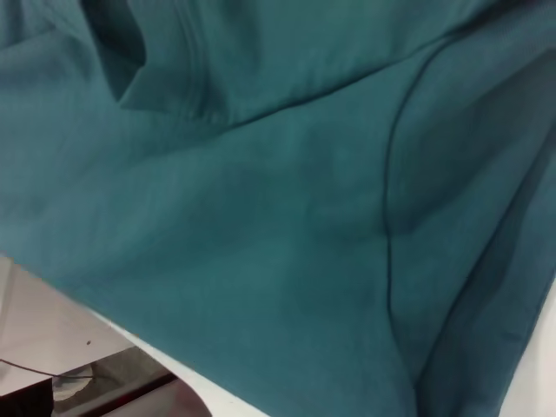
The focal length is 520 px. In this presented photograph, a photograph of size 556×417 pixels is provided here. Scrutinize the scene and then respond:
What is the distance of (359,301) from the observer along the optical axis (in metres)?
0.223

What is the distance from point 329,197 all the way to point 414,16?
7.8 centimetres

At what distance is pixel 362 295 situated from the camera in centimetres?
22.3

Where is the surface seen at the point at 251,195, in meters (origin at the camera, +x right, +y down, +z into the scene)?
(-0.014, -0.007, 0.241)

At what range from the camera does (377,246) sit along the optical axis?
0.222 meters

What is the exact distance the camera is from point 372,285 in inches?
8.73

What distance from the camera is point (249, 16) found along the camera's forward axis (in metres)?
0.235

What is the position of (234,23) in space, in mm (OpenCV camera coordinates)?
(-21, -83, 236)

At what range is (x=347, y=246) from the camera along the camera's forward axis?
0.225 meters

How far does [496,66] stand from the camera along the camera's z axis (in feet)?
0.632

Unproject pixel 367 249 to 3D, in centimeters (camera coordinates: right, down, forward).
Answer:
(3.6, 1.6, 22.3)

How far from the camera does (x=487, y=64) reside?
7.59 inches

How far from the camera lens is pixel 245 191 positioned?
24.0 cm

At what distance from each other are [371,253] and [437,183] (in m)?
0.039
